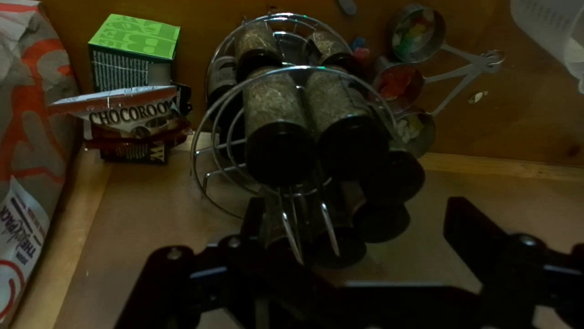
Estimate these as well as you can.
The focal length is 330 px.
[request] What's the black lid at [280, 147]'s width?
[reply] 42 mm
